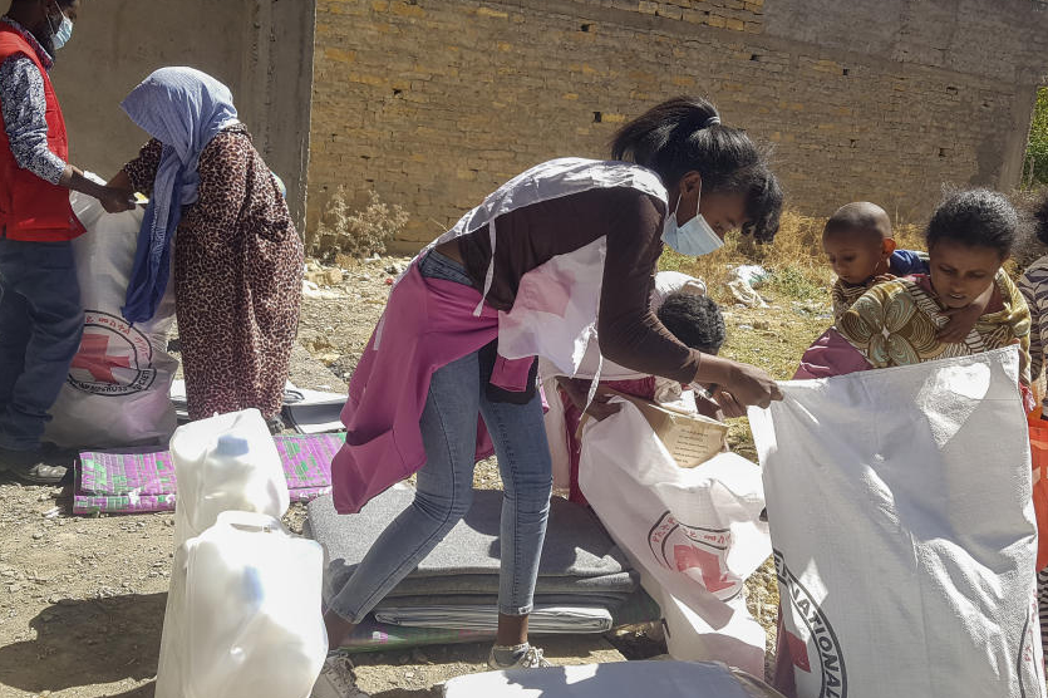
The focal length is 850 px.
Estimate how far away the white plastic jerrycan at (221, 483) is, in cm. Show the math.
Edge pixels: (175, 510), (287, 480)
Actual span ≈ 22.2 cm
Span in pixels = sqrt((287 - 175)^2 + (510 - 480)^2) = 116 px
Distance = focal length * actual span / span in pixels = 850 * 22.2 / 116 = 162.7 cm
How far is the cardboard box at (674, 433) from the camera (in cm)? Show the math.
Edge pixels: (618, 395), (725, 423)
Actual span ≈ 30.7 cm
Span in pixels = sqrt((725 - 618)^2 + (423 - 395)^2) = 111 px
Distance = focal length * actual span / span in pixels = 850 * 30.7 / 111 = 235.1 cm
